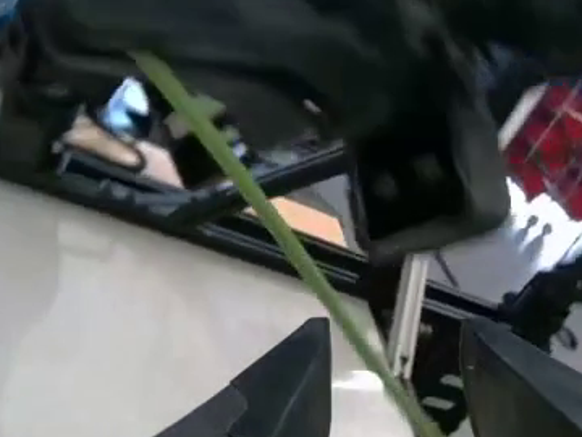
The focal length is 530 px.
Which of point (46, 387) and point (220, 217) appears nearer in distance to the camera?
point (46, 387)

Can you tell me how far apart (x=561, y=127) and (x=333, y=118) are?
12.936ft

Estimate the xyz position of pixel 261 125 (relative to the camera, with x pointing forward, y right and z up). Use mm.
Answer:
(162, -8, 28)

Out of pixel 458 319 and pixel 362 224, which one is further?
pixel 458 319

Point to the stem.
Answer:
(249,199)

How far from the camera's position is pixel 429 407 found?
2.240ft

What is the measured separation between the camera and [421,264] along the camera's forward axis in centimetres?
54.1

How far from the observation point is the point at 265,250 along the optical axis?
0.543m

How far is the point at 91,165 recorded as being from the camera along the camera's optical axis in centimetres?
51.0

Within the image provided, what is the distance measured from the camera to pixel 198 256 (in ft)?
1.667

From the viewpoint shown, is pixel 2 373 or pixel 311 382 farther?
pixel 2 373

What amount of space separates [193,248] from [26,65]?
200 mm

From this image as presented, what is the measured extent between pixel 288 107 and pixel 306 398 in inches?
3.92

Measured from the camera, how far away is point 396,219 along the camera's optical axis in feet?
0.612

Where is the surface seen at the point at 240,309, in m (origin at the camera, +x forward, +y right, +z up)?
(0.466, -0.044, -0.081)

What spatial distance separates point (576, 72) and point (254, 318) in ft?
1.114

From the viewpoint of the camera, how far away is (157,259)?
18.70 inches

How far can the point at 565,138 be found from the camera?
3543 mm
